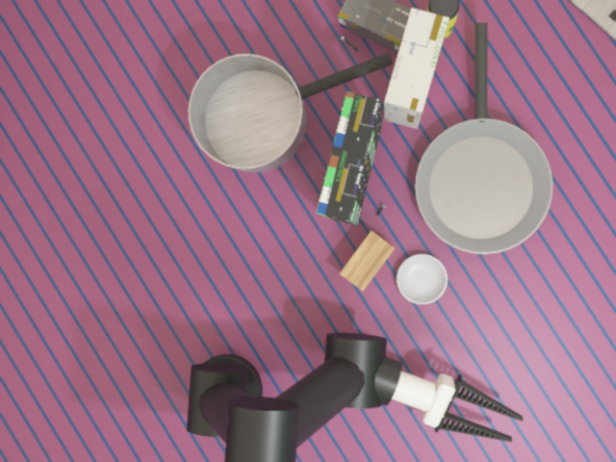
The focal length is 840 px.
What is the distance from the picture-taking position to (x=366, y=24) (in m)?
1.483

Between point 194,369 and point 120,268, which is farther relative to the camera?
point 120,268

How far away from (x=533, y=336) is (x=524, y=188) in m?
0.269

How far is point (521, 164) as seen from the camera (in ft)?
5.017

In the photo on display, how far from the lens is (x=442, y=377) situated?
1.396 meters

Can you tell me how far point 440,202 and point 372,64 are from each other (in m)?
0.290

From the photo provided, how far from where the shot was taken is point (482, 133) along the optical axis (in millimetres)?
1527

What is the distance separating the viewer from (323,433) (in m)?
1.559

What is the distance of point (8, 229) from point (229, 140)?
0.462 metres

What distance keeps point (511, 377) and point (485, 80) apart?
0.536 m

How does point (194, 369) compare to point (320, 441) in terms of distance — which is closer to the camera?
point (194, 369)

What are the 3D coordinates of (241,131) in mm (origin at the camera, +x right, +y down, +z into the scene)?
(-125, -186, 1577)

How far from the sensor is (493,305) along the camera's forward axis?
1.534 metres

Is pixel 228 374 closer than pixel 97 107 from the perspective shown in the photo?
Yes

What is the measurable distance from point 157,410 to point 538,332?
72.0cm

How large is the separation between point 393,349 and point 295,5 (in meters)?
0.665

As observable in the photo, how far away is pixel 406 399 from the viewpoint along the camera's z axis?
1.386 metres

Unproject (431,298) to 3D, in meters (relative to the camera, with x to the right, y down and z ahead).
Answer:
(0.224, 0.123, 1.528)

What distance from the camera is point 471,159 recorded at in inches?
60.53

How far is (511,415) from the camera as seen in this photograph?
4.580 feet

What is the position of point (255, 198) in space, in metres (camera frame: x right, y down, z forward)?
(-0.098, -0.060, 1.577)
